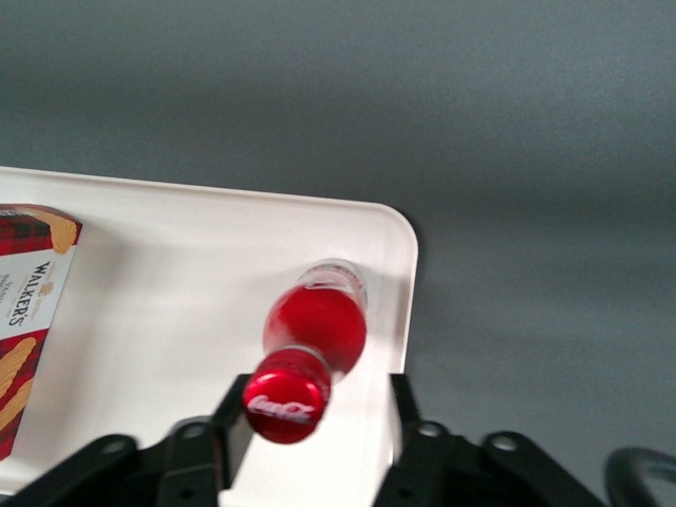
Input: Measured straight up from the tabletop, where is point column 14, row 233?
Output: Its height is 67mm.
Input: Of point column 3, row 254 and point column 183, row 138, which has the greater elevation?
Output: Point column 3, row 254 is higher.
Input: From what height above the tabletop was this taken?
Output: It's 313mm up.
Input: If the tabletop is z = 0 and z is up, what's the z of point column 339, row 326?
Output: It's 141mm up.
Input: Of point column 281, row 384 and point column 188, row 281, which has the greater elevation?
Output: Point column 281, row 384 is higher.
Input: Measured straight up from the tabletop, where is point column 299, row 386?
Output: Its height is 193mm.
